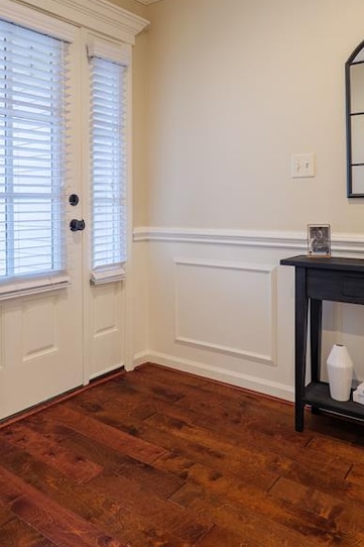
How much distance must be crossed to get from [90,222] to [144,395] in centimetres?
105

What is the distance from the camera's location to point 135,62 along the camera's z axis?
2.90m

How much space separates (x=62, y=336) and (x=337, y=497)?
154cm

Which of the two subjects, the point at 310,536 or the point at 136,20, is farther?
the point at 136,20

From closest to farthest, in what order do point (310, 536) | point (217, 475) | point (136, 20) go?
point (310, 536) → point (217, 475) → point (136, 20)

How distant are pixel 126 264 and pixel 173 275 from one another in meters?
0.33

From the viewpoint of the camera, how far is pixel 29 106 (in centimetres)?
222

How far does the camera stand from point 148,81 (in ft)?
9.86

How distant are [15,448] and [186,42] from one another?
98.2 inches

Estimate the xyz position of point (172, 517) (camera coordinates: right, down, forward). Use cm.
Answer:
(-4, 84, 175)

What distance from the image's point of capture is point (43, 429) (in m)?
2.34

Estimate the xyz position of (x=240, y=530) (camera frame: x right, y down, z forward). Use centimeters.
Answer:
(19, 84, 169)

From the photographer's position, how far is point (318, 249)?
2.44m

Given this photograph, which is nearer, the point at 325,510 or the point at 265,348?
the point at 325,510

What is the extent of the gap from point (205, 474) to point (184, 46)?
95.3 inches

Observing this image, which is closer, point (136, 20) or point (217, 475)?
point (217, 475)

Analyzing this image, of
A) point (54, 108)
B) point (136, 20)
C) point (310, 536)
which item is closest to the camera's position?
point (310, 536)

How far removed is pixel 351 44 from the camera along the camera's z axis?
224 centimetres

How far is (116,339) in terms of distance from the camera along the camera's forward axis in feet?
9.95

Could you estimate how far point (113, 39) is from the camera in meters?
2.68

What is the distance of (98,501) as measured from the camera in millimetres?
1827

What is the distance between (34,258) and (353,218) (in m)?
1.68

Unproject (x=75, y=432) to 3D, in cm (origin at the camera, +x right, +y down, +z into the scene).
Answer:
(-52, 75, 231)
